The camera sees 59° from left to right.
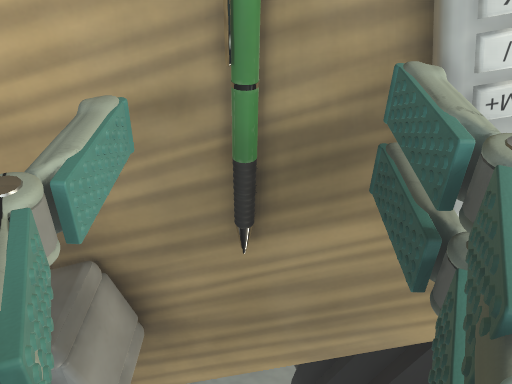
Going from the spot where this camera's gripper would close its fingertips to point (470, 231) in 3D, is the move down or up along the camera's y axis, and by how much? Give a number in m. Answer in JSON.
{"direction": "down", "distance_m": 0.021}

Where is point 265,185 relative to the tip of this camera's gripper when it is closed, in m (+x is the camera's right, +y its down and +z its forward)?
(0.004, 0.010, 0.064)

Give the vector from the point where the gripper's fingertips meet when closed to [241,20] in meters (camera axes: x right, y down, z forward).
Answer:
(-0.004, -0.043, 0.016)

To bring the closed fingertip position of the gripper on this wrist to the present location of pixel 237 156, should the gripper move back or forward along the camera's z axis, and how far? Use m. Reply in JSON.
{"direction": "forward", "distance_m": 0.045}

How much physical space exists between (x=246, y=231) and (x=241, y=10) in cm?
9.3

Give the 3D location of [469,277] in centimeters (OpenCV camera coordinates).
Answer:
(3.8, 1.5, 8.0)

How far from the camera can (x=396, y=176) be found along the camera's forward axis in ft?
0.42

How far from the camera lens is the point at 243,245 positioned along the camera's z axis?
205mm

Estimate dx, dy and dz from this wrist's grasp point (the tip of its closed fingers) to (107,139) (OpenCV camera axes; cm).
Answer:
(-4.0, -0.2, -0.9)

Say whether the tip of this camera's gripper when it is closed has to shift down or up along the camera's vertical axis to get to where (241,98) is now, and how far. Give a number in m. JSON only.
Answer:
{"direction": "up", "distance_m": 0.021}

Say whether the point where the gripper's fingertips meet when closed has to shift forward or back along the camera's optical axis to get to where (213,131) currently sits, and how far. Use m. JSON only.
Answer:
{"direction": "forward", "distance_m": 0.050}

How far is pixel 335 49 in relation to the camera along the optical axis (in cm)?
16.0

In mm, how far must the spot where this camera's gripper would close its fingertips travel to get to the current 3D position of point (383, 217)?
44

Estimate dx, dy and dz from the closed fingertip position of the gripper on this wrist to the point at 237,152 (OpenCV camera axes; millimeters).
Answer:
(-7, -3, 44)

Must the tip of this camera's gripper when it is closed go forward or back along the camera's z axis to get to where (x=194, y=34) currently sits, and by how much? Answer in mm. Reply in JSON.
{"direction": "forward", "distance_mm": 28}

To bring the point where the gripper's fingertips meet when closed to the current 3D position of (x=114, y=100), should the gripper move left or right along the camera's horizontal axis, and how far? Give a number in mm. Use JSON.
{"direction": "left", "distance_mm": 41}

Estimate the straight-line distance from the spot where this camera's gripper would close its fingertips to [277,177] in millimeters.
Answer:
62

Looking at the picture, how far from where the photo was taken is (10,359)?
2.40 inches
